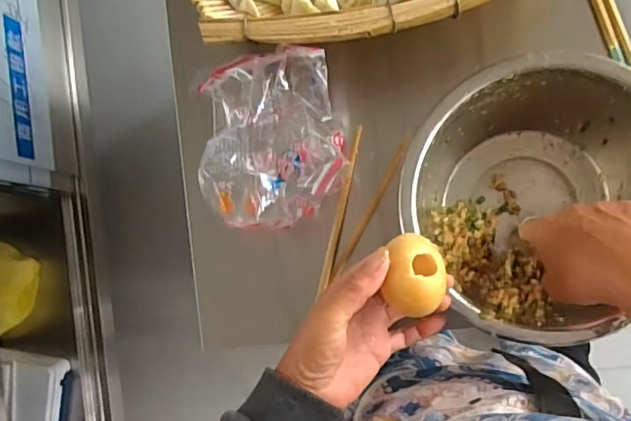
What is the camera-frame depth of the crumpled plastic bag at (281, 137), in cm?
49.9
